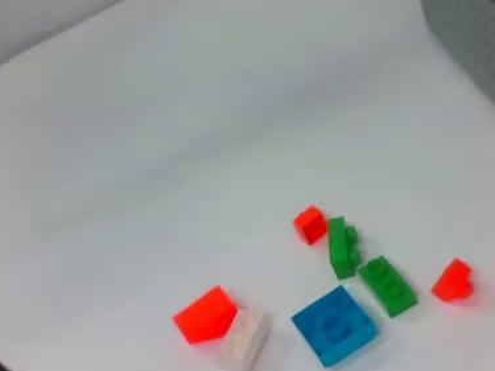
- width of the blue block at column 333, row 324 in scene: 3.0 cm
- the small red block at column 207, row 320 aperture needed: 3.1 cm
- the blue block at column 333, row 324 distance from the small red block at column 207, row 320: 6.9 cm
